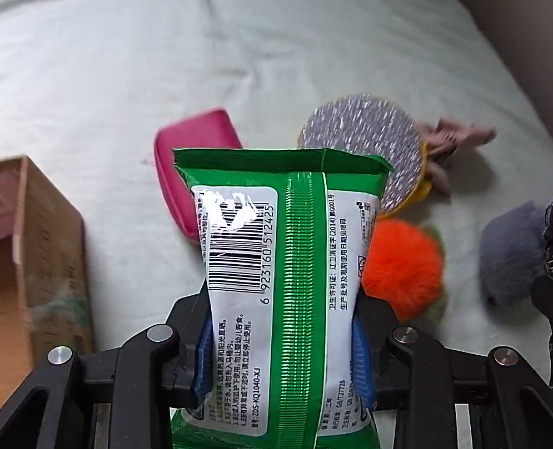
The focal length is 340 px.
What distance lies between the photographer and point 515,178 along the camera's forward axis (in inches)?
12.15

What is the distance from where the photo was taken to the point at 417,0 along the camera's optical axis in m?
0.432

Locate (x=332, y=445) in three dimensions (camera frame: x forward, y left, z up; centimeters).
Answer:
(9.3, -1.8, -7.3)

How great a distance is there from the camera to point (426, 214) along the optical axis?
27.9cm

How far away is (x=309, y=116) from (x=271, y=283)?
0.251m

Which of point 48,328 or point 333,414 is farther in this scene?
point 48,328

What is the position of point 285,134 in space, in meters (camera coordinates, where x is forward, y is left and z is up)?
(0.300, -0.008, 0.081)

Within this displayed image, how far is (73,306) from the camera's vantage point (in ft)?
0.659

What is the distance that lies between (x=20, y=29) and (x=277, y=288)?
1.743 ft

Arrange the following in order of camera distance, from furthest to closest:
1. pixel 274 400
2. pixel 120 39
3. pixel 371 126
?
pixel 120 39
pixel 371 126
pixel 274 400

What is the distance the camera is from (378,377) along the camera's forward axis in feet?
0.238

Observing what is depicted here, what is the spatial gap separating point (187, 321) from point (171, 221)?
18.2 cm

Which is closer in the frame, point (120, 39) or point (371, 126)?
point (371, 126)

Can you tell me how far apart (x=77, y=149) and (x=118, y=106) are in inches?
2.37

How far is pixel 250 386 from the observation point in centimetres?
8.8

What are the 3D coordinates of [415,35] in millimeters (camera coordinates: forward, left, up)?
(388, -192, 256)

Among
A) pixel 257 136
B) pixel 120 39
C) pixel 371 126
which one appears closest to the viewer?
pixel 371 126

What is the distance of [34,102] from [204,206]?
0.333 meters

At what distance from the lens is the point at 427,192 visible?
263 mm

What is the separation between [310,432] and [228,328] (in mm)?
42

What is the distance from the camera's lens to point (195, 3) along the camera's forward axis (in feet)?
1.205

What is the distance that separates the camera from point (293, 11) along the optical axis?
37.7cm
